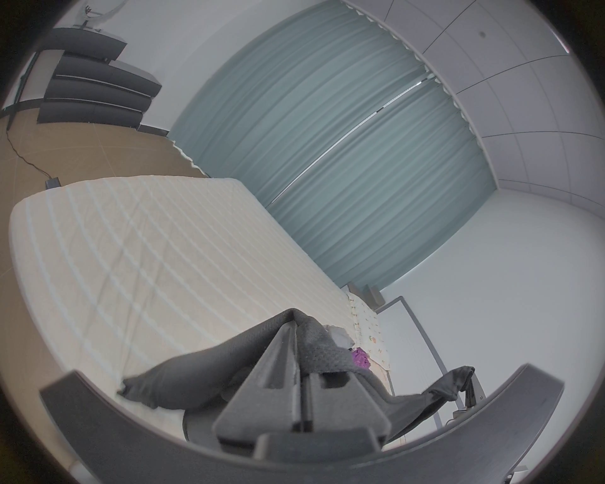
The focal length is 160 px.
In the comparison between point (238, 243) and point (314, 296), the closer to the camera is point (238, 243).
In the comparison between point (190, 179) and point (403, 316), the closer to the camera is point (190, 179).
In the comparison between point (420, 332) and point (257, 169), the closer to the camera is point (420, 332).
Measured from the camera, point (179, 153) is 153.7 cm away.
